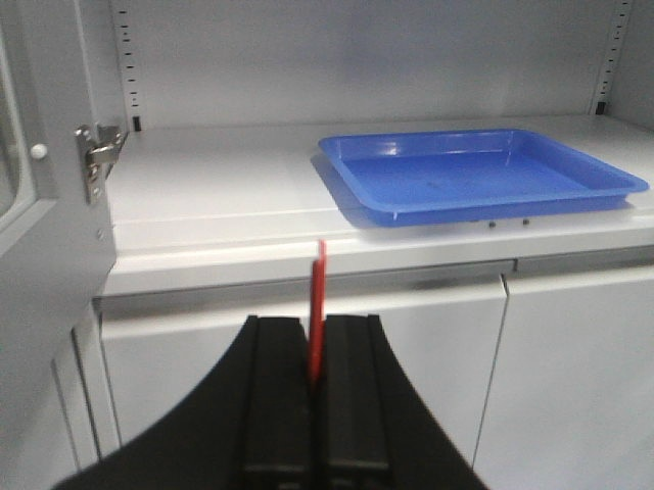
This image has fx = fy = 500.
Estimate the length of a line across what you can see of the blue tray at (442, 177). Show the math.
Actual size ≈ 33.3 cm
Edges: (344, 182), (622, 170)
Size in pixels = √((622 − 344)² + (182 − 170)²) = 278 px
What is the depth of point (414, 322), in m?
0.546
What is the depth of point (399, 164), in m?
0.697
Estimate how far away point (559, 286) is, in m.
0.568
